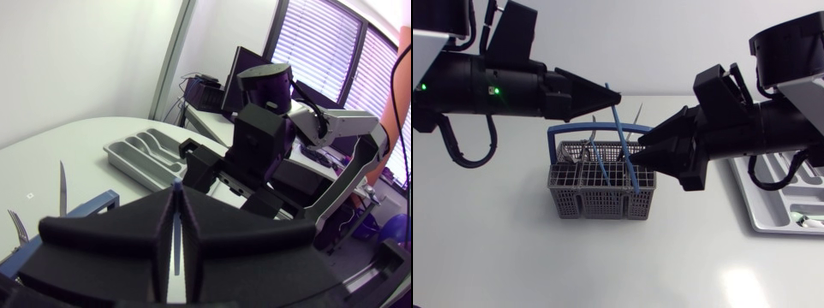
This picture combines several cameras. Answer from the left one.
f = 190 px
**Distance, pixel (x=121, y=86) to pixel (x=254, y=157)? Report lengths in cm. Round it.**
~99cm

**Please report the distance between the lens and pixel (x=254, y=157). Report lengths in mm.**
~191mm

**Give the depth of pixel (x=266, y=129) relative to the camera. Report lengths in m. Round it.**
~0.16m

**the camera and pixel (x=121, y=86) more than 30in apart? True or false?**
true

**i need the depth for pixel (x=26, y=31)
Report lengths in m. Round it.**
~0.30m

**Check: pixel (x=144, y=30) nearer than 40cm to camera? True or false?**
false

